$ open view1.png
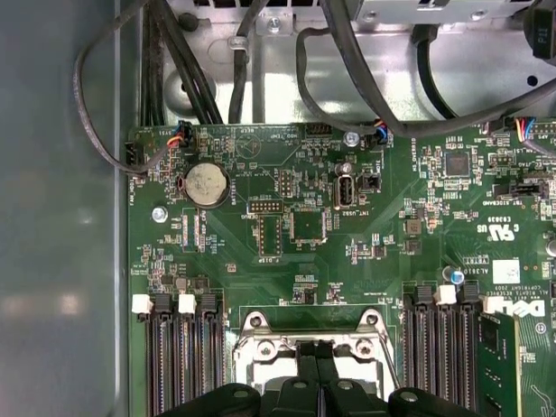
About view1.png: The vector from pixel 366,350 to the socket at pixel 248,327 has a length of 5.6 centimeters.
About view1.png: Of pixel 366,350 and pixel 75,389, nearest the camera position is pixel 75,389.
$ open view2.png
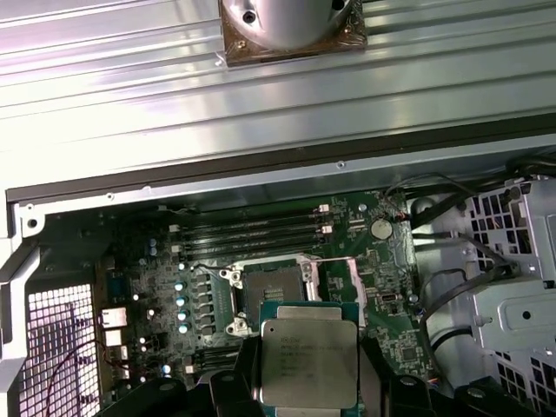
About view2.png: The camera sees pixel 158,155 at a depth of 38.2 centimeters.
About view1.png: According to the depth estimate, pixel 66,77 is 13.3 centimeters from the camera.
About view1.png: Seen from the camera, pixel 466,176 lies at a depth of 17.4 centimeters.
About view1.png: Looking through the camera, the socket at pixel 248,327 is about 17.1 centimeters away.
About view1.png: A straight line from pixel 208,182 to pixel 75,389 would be 9.9 centimeters long.
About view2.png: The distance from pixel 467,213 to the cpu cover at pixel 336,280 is 15.0 centimeters.
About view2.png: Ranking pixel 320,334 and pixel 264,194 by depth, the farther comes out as pixel 264,194.
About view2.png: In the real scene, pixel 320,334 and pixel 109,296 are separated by 26.1 centimeters, point to point.
